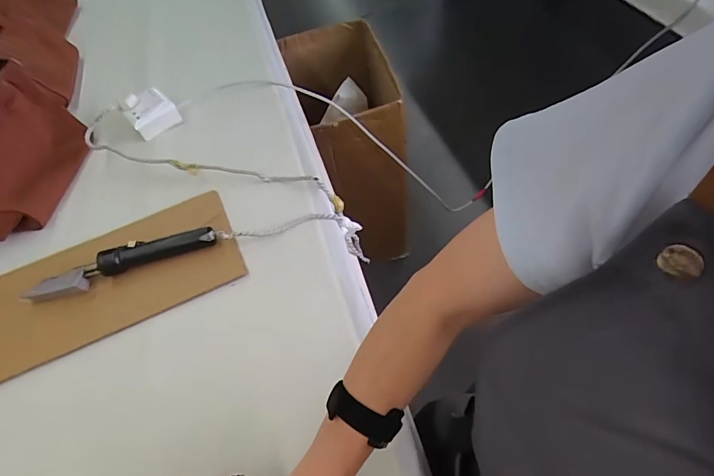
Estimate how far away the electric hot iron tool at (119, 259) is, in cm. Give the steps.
Edge pixels: (23, 296), (212, 228)
Real size parallel to the image plane ≈ 29.0 cm
Apparent size = √((212 - 23)² + (296 - 228)²) = 201 px
Focal length ≈ 410 px
Distance = focal length · real size / apparent size = 410 · 29.0 / 201 = 59.2 cm
